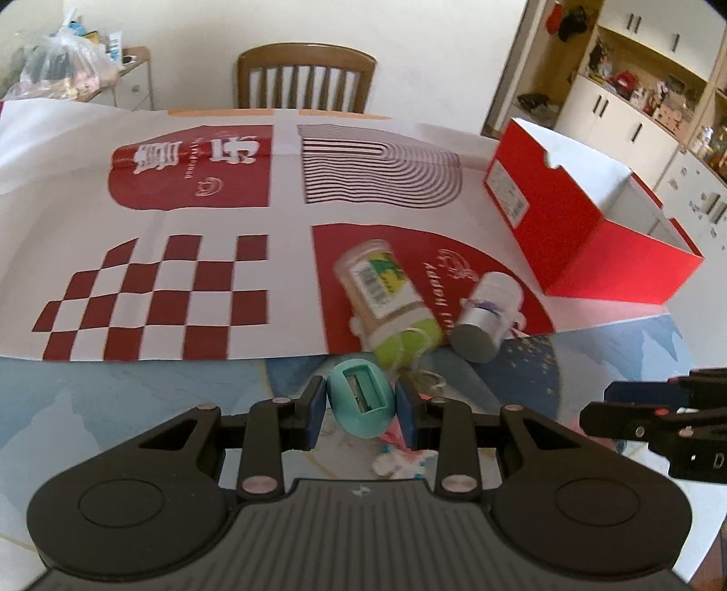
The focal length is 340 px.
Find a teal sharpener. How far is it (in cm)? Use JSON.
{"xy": [361, 405], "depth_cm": 14.2}
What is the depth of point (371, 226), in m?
0.322
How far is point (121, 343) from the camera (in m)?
0.202
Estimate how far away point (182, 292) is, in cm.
23.9
